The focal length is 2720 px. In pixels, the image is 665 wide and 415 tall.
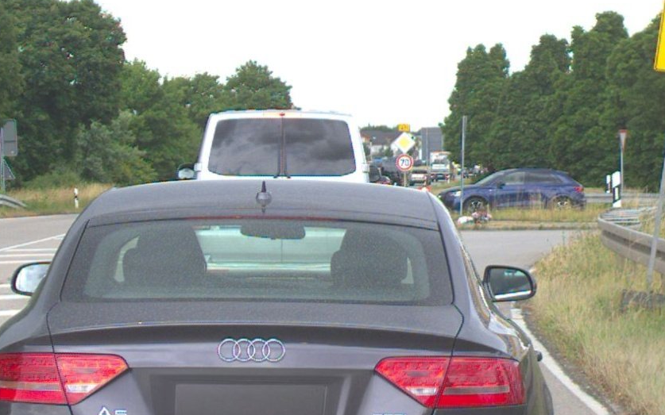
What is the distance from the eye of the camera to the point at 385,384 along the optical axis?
744 cm

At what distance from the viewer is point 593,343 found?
20.5 m

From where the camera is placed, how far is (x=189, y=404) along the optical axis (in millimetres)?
7485

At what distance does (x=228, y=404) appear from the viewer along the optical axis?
749cm

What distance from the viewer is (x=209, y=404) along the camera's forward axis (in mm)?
7497

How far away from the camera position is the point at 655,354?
18.1 meters

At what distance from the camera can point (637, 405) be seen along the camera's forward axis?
52.8 ft

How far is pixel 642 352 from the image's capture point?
18.3 m
